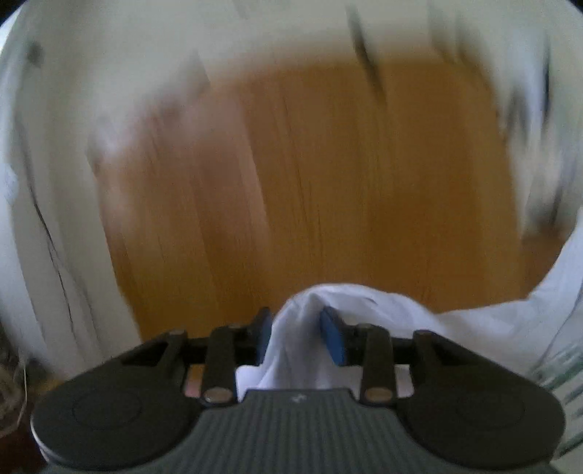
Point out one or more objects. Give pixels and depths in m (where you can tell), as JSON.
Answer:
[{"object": "white garment", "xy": [474, 321]}, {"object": "wooden table", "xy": [328, 182], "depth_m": 0.390}]

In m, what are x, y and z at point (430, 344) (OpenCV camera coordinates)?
(0.046, 0.033, 0.082)

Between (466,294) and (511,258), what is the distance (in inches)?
4.14

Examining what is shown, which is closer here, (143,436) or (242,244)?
(143,436)

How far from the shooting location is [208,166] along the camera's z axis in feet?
1.330

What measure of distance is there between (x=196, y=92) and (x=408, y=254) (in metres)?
0.434

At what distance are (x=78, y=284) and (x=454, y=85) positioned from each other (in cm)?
82.8

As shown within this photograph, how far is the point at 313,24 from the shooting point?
1.094 ft

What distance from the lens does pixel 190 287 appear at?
18.25 inches

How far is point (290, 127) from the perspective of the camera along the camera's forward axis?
376mm

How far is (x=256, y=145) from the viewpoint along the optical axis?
389mm

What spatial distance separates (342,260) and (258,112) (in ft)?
0.865

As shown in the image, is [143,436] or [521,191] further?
[521,191]

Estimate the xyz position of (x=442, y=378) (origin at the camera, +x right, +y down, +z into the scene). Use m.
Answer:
(0.040, 0.035, 0.061)

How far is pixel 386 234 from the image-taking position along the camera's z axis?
39.7 centimetres

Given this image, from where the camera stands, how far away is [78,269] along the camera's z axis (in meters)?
0.448

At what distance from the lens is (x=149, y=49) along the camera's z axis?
1.154ft
